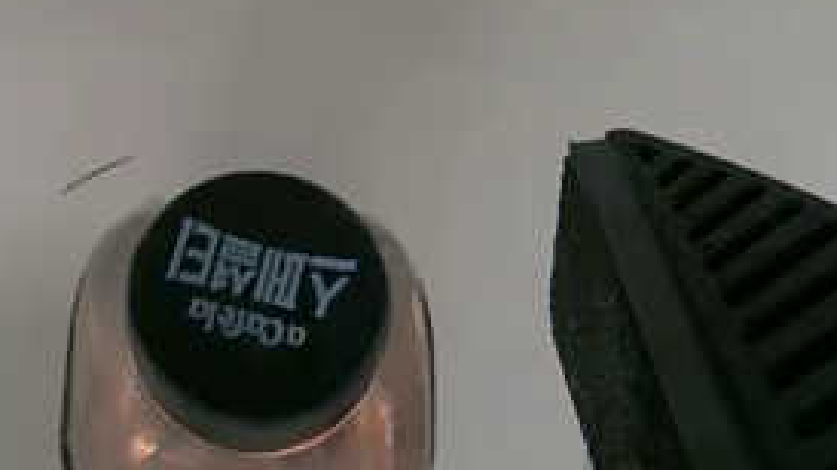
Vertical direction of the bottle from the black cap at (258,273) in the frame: down
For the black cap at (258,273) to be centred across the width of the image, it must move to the right.
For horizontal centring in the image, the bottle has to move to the right.
